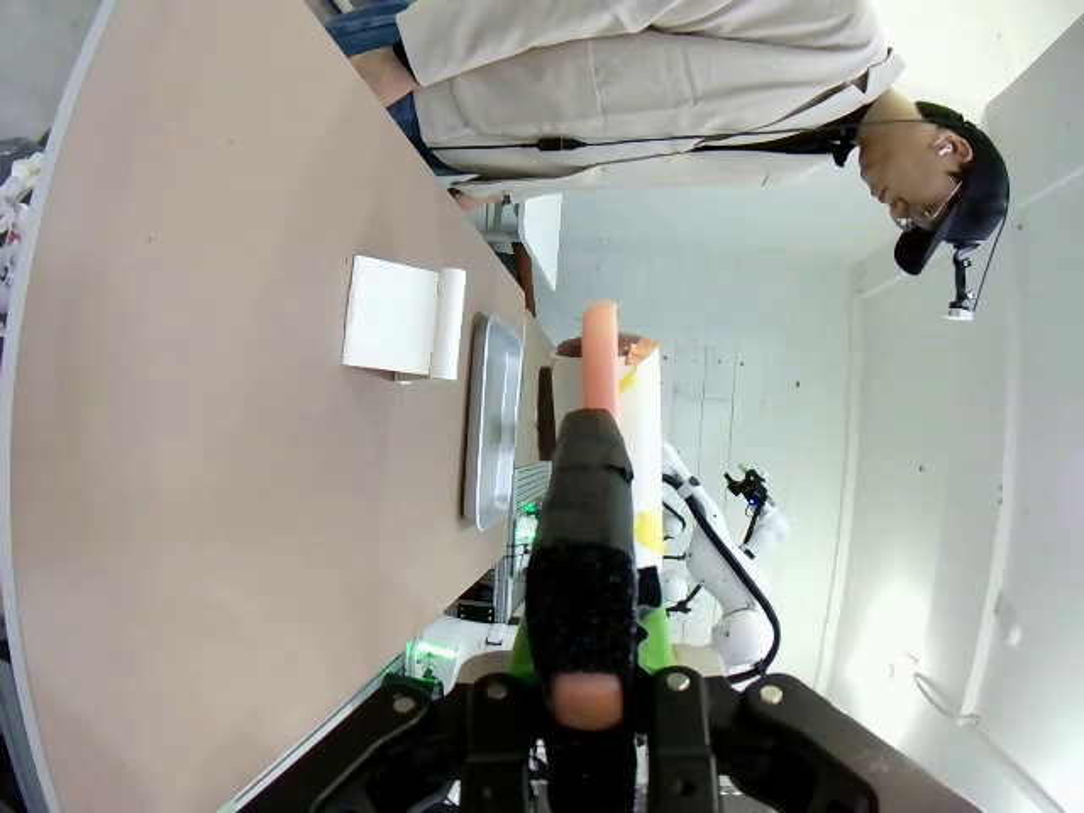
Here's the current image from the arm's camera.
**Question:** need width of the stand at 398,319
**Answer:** 10.8 cm.

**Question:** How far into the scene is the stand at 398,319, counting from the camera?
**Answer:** 55.7 cm.

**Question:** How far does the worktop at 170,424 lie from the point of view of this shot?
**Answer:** 31.2 cm.

